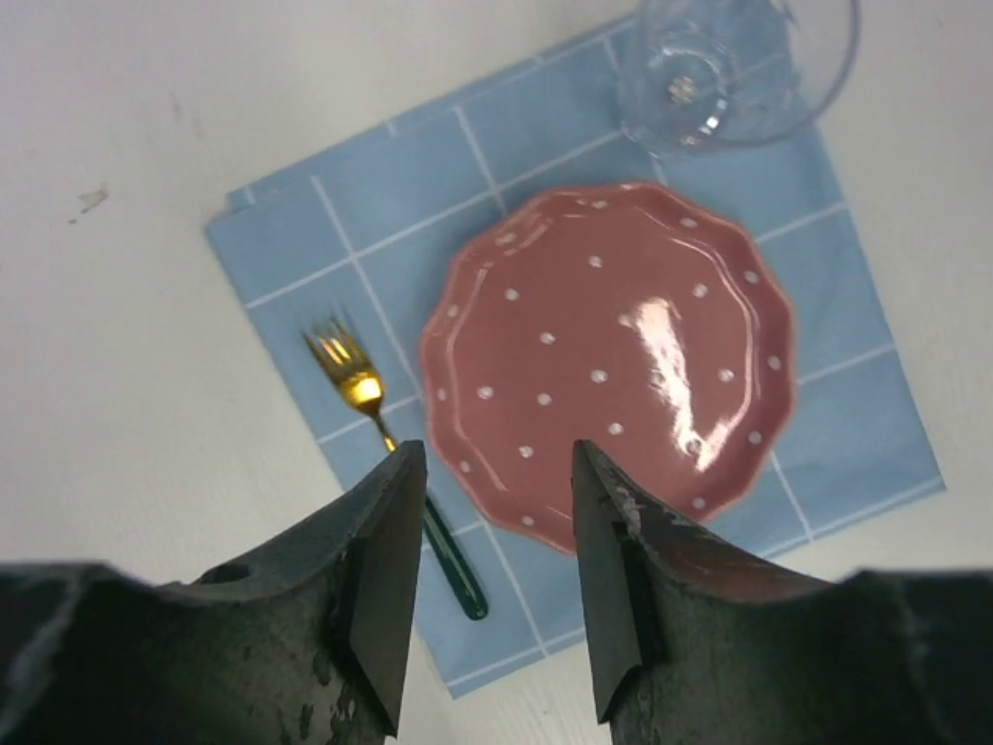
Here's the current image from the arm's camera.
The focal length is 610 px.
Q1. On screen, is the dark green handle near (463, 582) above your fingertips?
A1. no

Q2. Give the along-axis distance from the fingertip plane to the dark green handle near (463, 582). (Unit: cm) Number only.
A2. 4.8

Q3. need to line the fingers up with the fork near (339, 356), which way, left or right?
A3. left

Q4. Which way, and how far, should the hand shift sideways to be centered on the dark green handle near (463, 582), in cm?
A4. 2.2 left

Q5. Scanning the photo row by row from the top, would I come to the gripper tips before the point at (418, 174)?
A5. no

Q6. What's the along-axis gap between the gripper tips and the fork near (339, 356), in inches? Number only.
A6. 5.3

